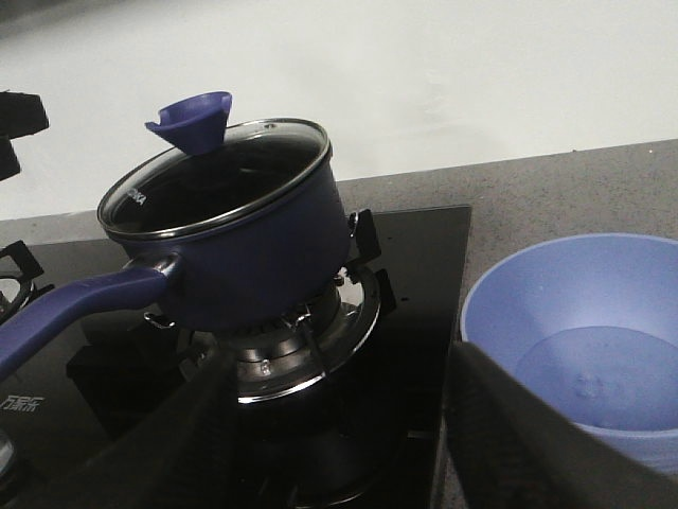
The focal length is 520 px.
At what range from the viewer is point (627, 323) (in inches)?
12.42

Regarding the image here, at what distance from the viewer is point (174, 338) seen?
1.380 ft

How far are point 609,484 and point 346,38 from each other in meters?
0.56

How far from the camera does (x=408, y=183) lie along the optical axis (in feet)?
2.01

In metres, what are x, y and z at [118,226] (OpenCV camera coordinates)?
(-0.145, -0.011, 0.337)

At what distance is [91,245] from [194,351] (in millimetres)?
355

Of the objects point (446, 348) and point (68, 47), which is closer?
point (446, 348)

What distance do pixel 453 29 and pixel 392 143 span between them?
144 mm

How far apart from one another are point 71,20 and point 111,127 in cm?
13.7

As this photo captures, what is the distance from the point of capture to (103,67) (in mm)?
656

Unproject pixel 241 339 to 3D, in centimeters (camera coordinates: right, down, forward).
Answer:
(-7.7, 7.3, 39.3)

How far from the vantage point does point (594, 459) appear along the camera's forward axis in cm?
7.0

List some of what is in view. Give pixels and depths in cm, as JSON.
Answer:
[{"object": "light-blue bowl", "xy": [577, 340], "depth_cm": 33.0}, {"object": "long blue handle", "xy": [75, 313], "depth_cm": 25.5}]

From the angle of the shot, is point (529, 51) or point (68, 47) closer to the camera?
point (529, 51)

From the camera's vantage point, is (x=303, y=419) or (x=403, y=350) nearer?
(x=303, y=419)

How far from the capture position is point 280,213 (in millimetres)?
319

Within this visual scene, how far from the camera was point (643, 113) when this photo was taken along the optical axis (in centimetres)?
54.4

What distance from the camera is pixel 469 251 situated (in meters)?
0.47
